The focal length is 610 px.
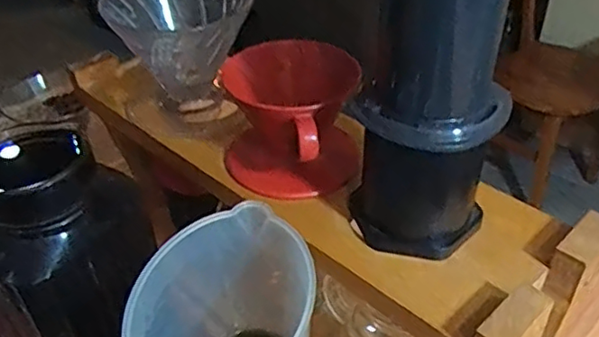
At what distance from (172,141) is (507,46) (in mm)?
2219

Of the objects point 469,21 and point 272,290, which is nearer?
point 469,21

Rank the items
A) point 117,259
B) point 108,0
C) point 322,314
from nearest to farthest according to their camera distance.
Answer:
point 117,259 → point 108,0 → point 322,314

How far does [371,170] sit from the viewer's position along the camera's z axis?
1.243 feet

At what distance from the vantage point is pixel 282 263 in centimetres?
44.3

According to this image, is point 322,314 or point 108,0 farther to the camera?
point 322,314

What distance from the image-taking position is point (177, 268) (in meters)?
0.375

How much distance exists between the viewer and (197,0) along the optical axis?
52.2 cm

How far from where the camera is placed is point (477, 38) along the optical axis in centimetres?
31.0

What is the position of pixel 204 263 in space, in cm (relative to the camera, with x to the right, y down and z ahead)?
(-6.2, 6.2, 39.1)

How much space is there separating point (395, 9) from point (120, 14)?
0.263m

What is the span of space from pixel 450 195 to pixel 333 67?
142mm

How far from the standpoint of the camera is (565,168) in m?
2.384

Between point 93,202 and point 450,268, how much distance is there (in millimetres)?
224

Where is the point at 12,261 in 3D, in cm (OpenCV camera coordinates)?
(-17.4, 5.6, 36.0)

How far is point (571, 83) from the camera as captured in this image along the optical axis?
237.7 cm

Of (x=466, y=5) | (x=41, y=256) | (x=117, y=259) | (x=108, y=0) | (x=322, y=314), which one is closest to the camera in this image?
(x=466, y=5)

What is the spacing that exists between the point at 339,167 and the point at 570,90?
2208 mm

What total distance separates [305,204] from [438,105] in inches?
4.73

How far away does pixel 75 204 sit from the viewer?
0.367 meters

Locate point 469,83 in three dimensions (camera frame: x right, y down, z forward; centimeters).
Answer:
(8.9, -4.4, 32.3)

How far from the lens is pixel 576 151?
7.682ft

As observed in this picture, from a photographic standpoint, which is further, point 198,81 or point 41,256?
point 198,81
